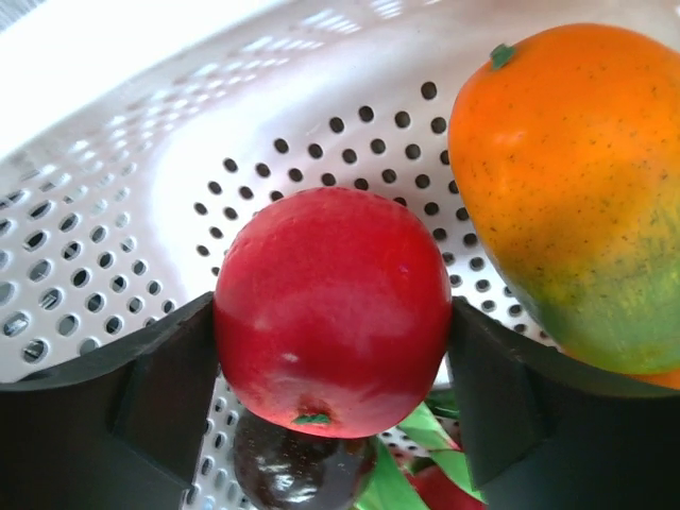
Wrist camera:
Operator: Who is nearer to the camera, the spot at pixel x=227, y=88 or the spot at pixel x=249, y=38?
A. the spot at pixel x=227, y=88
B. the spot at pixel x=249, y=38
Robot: B
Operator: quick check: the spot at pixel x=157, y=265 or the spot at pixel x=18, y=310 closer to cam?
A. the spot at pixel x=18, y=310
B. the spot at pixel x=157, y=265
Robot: A
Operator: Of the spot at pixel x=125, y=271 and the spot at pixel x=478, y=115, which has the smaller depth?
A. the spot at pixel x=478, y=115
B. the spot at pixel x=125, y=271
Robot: A
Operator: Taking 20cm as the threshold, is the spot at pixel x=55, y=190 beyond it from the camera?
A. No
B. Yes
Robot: A
